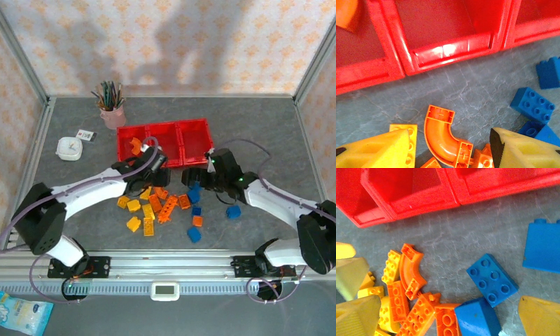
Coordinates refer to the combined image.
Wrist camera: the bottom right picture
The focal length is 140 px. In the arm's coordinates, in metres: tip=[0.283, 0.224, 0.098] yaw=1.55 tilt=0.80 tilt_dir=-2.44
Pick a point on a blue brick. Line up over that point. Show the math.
Blue brick: pixel (477, 318)
Spot straight below the gripper: (483, 289)
Offset right in the picture ≈ -0.001 m
Offset up in the picture ≈ -0.027 m
Picture right, in the arm's axes = (cos(yaw), sin(yaw)) = (cos(1.55), sin(1.55)) = (0.021, 1.000)
Picture up, in the arm's axes = (-sin(yaw), cos(yaw)) = (-1.000, 0.021)
Move = offset right × picture right + offset up × picture up = -0.001 × (0.021, 1.000) + (-0.027) × (-1.000, 0.021) = (0.027, -0.002) m
Target = tip + move = (0.283, 0.224) + (0.027, -0.002) = (0.310, 0.222) m
Distance to move = √(0.027² + (-0.002)²) = 0.027 m
Lined up already (within 0.02 m)? 0.027 ≥ 0.02, so no
